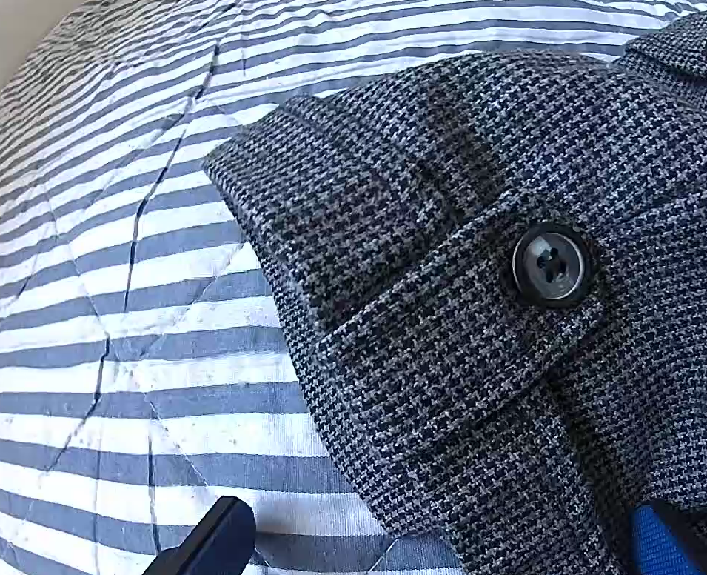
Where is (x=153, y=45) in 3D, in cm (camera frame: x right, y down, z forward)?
(-16.5, -19.6, 30.2)

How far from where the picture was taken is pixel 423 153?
8.8cm

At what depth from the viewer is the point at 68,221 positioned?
21.0cm

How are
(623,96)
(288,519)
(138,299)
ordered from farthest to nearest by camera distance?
(138,299) > (288,519) > (623,96)

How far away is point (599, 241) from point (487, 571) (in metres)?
0.075

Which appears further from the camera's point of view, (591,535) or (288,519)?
(288,519)

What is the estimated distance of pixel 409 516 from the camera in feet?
0.308

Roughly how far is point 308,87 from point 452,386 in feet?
0.562

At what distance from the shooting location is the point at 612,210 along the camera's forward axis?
80 millimetres

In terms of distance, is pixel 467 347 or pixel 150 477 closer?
pixel 467 347

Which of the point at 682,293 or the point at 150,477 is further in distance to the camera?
the point at 150,477

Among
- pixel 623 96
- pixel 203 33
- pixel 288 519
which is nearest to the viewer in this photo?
pixel 623 96

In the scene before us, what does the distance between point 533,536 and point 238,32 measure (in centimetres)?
31.2

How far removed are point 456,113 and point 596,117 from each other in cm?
2.9

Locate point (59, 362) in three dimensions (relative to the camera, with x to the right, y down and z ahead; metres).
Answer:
(-0.127, 0.025, 0.163)

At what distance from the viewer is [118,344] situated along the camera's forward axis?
15.7 cm

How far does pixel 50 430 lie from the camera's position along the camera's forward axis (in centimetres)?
14.9

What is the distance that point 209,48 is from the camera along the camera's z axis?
261 mm

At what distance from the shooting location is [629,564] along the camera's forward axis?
81 millimetres

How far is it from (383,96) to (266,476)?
101mm

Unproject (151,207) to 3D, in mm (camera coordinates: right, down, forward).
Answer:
(-91, -38, 189)

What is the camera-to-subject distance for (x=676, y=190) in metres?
0.068

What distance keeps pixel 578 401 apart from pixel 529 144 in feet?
0.185
